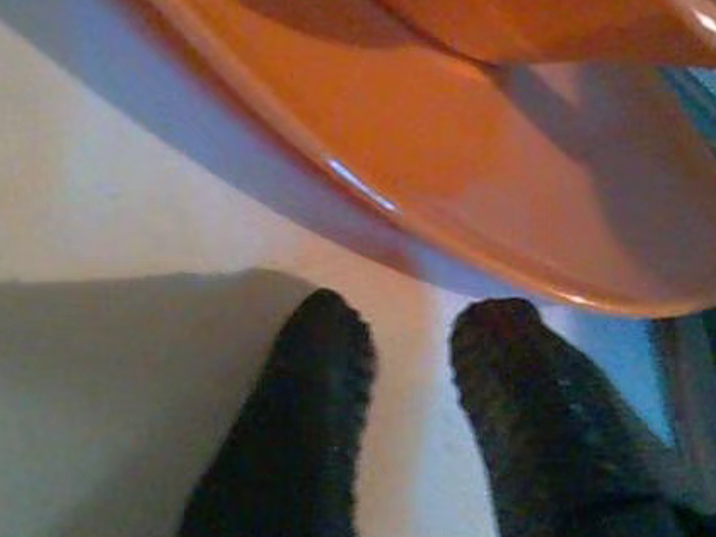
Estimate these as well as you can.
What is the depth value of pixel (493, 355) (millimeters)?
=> Around 87 mm.
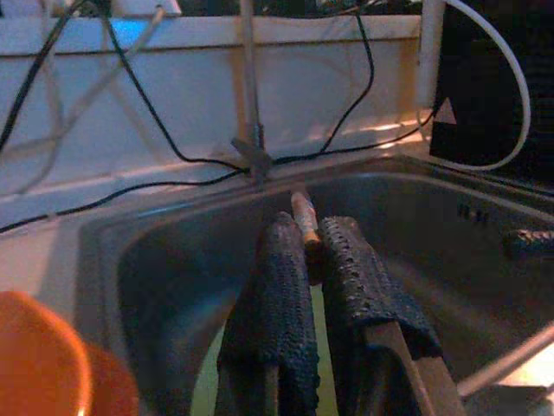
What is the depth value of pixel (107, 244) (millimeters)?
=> Around 404 mm.
